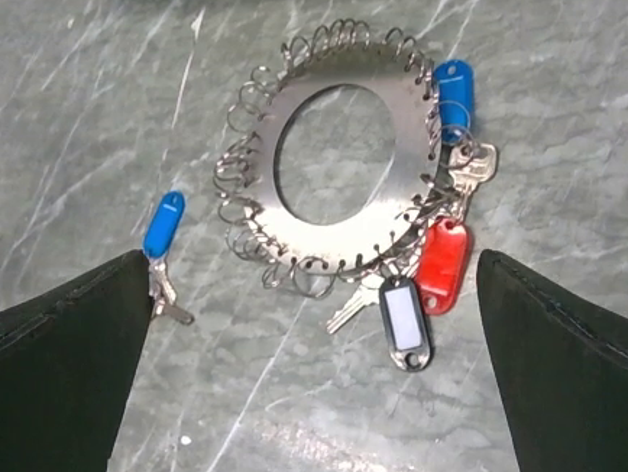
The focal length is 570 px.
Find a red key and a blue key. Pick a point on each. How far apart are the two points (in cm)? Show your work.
Red key: pixel (447, 239), depth ≈ 28.4 cm
Blue key: pixel (455, 76), depth ≈ 30.8 cm
Offset across the image ≈ 8.7 cm
Depth offset = 30.8 - 28.4 = 2.4 cm
Straight-line distance = √(offset across the image² + depth offset²) = √(8.7² + 2.4²) = 9.0 cm
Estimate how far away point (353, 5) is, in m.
0.361
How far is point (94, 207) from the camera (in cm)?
44.6
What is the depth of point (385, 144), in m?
0.323
